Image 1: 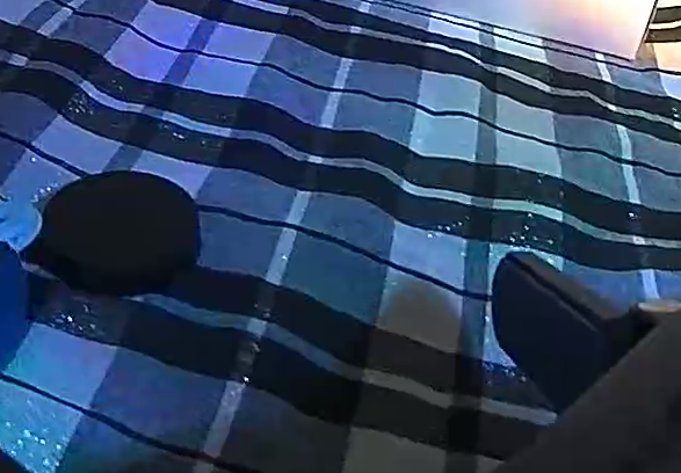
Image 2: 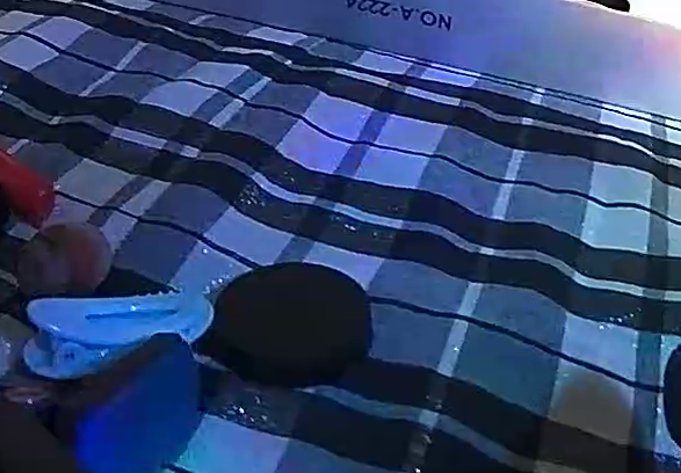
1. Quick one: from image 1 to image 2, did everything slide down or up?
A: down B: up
A: down
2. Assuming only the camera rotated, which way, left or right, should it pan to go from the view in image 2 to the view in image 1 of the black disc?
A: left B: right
B: right
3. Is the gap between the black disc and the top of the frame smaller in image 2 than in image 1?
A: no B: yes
A: no
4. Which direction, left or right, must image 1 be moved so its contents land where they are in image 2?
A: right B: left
A: right
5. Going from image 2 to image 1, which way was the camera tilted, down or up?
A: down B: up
A: down
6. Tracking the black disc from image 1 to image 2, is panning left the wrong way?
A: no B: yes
B: yes
